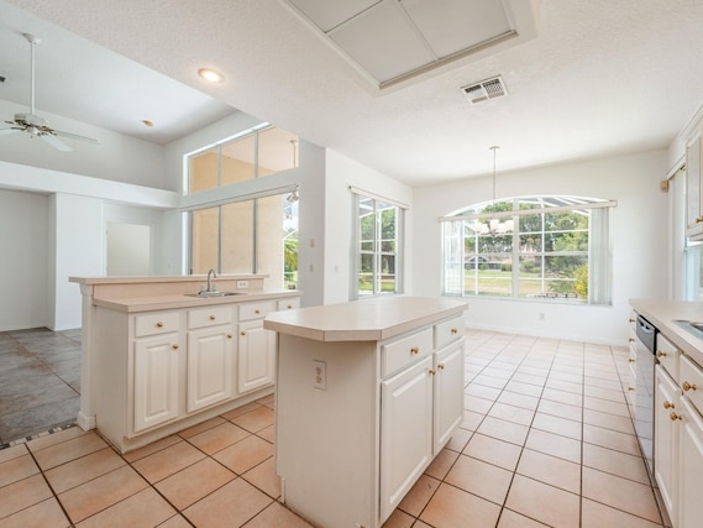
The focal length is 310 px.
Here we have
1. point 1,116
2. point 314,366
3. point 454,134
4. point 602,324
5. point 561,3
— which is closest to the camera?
point 314,366

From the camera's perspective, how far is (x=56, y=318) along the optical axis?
5.63 meters

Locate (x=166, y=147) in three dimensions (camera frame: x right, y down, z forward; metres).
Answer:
(-4.28, -2.70, 7.46)

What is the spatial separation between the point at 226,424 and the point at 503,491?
192 cm

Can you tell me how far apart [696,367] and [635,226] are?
4323 millimetres

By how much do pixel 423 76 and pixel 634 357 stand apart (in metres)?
2.58

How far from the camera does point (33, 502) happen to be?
164 centimetres

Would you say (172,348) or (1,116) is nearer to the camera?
(172,348)

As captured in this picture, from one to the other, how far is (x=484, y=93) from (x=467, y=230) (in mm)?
3364

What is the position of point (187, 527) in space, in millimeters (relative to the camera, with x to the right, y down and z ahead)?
(-742, 1198, 1454)

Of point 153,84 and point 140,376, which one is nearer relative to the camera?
point 140,376

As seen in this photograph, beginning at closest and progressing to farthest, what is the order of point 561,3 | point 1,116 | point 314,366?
point 314,366
point 561,3
point 1,116

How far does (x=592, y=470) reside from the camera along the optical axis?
5.86 ft

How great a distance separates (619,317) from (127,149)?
31.8 feet

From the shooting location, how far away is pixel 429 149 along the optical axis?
164 inches

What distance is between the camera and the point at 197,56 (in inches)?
92.0

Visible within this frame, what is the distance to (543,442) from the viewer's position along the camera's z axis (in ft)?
6.83

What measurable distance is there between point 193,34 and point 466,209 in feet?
16.0

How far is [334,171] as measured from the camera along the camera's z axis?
14.4ft

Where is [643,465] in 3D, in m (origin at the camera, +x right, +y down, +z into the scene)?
(1.76, 1.21, 1.80)

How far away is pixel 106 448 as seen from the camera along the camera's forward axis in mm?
2099

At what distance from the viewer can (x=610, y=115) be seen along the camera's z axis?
3.09 m
